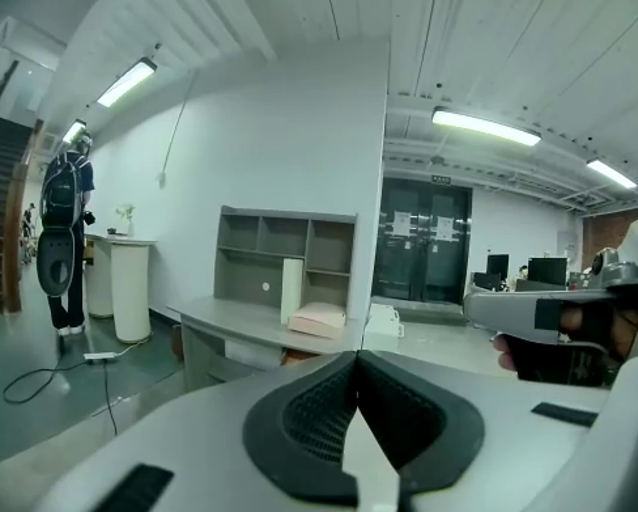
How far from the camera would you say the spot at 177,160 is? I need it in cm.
147.1 centimetres

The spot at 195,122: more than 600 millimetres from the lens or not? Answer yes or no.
yes

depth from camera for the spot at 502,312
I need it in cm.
9.9 centimetres

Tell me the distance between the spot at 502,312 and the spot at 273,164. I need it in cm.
137.4 centimetres

